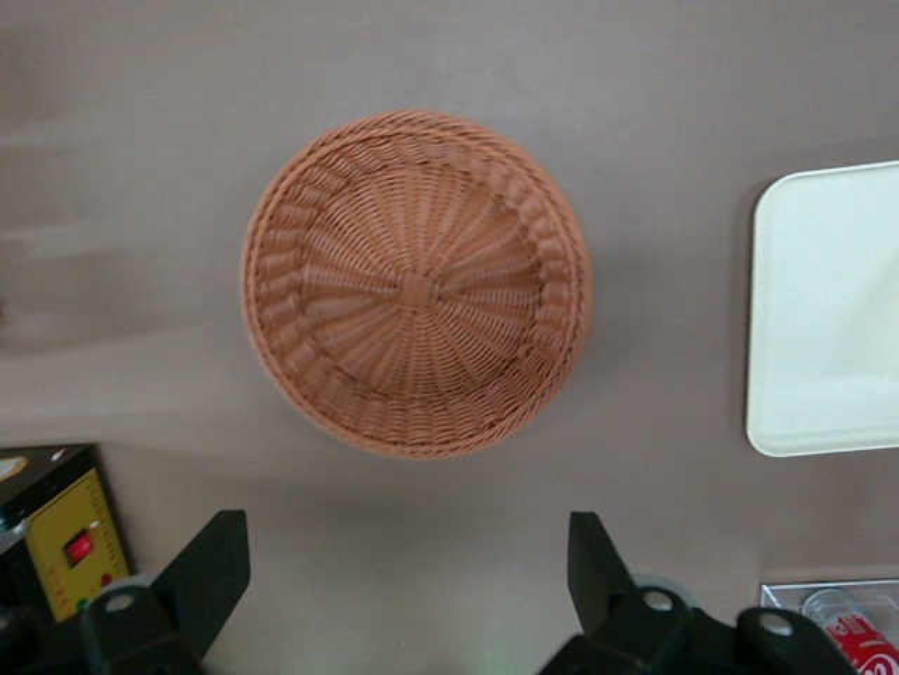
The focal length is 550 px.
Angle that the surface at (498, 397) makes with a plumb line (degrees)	35 degrees
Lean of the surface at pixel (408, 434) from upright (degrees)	32 degrees
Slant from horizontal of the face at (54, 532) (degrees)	88 degrees
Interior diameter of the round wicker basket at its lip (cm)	27.3 centimeters
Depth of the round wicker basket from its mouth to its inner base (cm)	4.9 centimeters
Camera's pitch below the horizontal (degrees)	73 degrees
